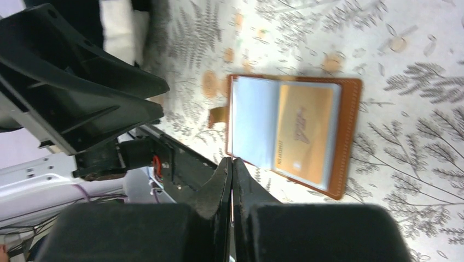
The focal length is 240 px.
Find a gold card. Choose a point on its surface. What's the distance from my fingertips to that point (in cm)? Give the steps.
Where the fingertips would meet: at (233, 162), depth: about 14.9 cm
Gold card: at (305, 101), depth: about 21.2 cm
Ahead = object depth - fingertip depth = 21.2 - 14.9 = 6.3 cm
Right of the fingertips: about 6.4 cm
Down from the fingertips: about -4.8 cm
Straight-line distance = sqrt(ahead^2 + right^2 + down^2) = sqrt(6.3^2 + 6.4^2 + (-4.8)^2) = 10.2 cm
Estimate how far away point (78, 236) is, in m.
0.031
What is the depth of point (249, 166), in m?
0.298
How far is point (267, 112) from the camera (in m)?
0.247
